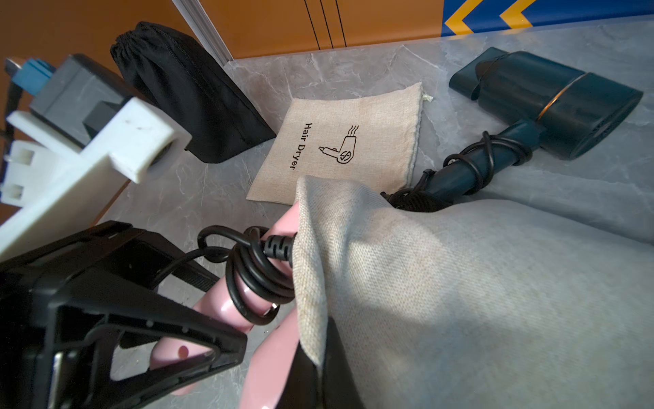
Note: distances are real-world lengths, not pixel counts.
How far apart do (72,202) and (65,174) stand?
0.051 feet

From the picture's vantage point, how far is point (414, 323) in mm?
102

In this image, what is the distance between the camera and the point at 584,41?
310mm

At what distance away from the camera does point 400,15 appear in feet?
1.459

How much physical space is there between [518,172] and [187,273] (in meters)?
0.335

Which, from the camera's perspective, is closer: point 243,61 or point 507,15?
point 507,15

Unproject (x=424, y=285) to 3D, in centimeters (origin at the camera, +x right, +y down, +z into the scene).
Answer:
(4.9, 3.8, 10.7)

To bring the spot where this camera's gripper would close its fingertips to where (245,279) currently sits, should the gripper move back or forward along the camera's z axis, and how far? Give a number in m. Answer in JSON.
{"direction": "forward", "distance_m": 0.020}

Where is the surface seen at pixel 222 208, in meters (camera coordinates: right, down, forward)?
(-0.164, 0.014, 0.388)

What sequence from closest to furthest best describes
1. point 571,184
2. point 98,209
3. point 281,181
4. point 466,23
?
point 98,209 < point 571,184 < point 281,181 < point 466,23

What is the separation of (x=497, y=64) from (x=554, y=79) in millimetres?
61

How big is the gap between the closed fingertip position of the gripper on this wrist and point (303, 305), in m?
0.021

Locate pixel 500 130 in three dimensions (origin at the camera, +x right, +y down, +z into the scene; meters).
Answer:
(0.228, -0.081, 0.288)

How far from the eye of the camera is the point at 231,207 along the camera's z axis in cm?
38.2

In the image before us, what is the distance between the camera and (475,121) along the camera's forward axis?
0.306 m

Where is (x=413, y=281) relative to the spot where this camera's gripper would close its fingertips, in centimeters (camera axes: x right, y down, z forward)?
(4.3, -1.5, 1.2)

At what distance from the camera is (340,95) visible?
43.0 cm

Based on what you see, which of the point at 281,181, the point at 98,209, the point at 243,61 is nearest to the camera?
the point at 98,209

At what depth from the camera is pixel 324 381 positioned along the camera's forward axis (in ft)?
0.215

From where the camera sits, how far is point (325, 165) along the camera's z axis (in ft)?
1.162

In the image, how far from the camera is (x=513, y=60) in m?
0.257

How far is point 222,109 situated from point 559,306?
0.417 meters

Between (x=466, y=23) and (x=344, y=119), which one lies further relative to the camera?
(x=466, y=23)

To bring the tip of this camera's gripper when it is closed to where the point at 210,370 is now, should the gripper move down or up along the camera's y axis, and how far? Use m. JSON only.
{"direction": "down", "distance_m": 0.030}

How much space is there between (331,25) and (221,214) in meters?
0.453

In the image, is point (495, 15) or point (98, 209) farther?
point (495, 15)

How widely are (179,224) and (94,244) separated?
31.4 centimetres
